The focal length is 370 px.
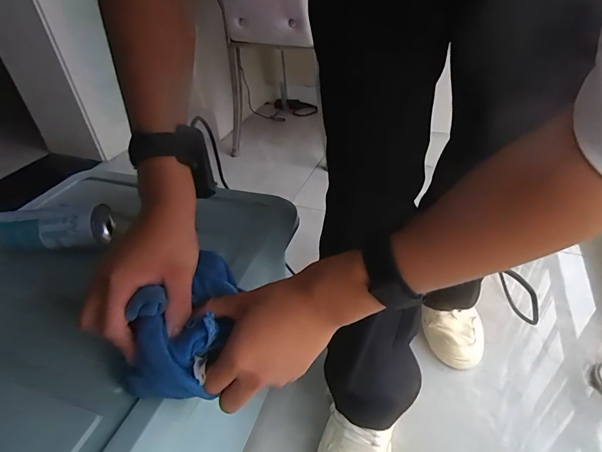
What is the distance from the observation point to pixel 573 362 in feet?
2.460

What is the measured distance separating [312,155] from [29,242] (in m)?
0.950

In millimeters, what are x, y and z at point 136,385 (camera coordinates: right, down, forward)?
(-136, 131, 310)

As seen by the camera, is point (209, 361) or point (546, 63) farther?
point (546, 63)

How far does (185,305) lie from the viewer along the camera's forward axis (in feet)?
1.039

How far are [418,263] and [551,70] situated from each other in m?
0.297

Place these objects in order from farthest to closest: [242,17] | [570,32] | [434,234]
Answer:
[242,17] > [570,32] > [434,234]

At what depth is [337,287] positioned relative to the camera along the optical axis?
0.266 m

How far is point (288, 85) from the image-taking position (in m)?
1.572

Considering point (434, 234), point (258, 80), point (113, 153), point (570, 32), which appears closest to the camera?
point (434, 234)

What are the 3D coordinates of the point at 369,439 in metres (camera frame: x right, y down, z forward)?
(0.096, 0.298, 0.516)

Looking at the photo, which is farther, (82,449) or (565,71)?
(565,71)

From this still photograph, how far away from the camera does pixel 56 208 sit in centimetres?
55.2

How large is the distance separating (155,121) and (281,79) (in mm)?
1340

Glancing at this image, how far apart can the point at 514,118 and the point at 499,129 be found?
1.9cm

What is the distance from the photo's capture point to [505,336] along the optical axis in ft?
2.331

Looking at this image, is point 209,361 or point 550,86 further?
point 550,86

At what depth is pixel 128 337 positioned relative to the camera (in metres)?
0.302

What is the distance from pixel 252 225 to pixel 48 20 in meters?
1.042

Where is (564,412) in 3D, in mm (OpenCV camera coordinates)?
(523, 369, 721)

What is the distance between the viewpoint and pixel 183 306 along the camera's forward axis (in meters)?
0.316

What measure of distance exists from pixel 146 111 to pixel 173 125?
0.024 metres

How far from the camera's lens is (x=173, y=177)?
330 mm
